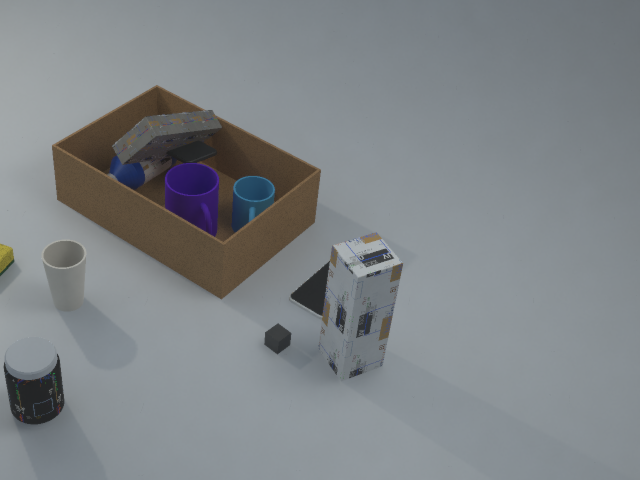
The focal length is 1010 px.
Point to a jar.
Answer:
[34, 380]

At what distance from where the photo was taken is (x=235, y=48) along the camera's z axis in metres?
2.232

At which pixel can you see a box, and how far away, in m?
[359, 305], 1.433 m

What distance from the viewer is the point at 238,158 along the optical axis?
183.9 cm

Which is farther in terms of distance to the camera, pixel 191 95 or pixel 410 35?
pixel 410 35

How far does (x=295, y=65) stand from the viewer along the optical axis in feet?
7.224

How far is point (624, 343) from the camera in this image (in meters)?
1.654

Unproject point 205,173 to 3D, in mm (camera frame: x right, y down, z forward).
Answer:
(-196, -114, 1726)

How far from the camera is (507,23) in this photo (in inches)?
95.91

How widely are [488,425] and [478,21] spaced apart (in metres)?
1.238

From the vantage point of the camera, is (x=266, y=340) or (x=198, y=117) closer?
(x=266, y=340)

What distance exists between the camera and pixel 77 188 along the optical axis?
1732 mm

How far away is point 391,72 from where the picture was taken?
7.276 feet

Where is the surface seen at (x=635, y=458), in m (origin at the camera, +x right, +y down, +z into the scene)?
(0.463, 0.321, 1.478)

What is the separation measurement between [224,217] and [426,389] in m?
0.497

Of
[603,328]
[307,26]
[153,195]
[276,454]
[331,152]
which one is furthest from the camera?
[307,26]

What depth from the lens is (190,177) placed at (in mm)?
1737

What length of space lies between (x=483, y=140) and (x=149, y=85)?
2.293ft

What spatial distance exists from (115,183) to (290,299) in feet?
1.133
